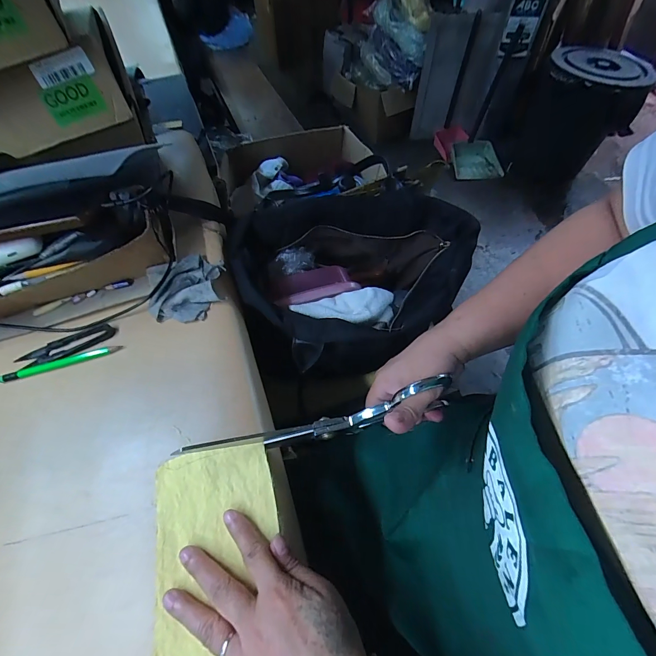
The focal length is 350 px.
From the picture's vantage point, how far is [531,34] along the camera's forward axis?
61.73 inches

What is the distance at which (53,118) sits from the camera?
330mm

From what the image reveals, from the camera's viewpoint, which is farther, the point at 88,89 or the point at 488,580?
the point at 88,89

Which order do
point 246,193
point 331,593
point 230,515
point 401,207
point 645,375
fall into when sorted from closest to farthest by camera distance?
1. point 645,375
2. point 331,593
3. point 230,515
4. point 401,207
5. point 246,193

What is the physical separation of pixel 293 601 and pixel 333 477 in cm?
20.0

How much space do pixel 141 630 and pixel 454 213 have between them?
556mm

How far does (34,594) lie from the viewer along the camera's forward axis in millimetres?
257

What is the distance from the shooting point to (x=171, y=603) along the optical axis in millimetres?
242

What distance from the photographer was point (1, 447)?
0.310 meters

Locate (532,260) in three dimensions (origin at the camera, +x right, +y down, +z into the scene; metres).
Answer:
(0.176, -0.058, 0.298)

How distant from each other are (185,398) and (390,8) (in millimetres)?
2133

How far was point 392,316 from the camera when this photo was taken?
1.559ft

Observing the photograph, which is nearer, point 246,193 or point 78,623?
point 78,623

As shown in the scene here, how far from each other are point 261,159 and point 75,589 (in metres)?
0.910

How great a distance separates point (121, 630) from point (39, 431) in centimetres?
18.3

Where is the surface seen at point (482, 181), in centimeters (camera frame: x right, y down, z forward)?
(84.9, -80.9, 190.2)

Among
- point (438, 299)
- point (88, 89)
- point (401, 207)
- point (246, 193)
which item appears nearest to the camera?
point (88, 89)

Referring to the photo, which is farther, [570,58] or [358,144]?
[570,58]

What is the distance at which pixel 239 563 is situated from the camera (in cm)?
26.0

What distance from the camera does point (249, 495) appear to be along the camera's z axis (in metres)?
0.284

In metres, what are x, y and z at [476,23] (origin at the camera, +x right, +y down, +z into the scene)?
(0.658, -1.351, 1.535)

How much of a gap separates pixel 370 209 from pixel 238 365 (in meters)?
0.311

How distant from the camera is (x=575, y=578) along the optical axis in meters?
0.129
